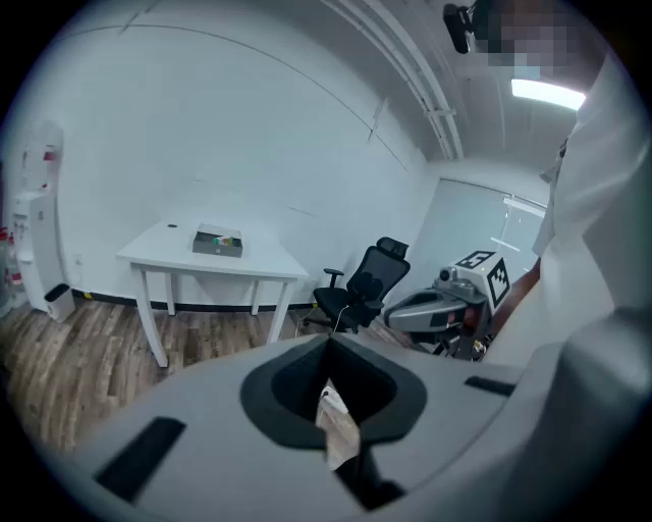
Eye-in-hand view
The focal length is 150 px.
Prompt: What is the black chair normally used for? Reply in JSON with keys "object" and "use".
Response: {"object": "black chair", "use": "sitting on"}

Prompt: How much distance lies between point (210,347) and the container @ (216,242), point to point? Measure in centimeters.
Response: About 78.5 centimeters.

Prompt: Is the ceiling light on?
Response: Yes, the ceiling light is on and glowing brightly.

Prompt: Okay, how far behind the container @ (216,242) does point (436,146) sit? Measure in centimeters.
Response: About 112.5 centimeters.

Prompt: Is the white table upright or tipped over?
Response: The white table is standing upright.

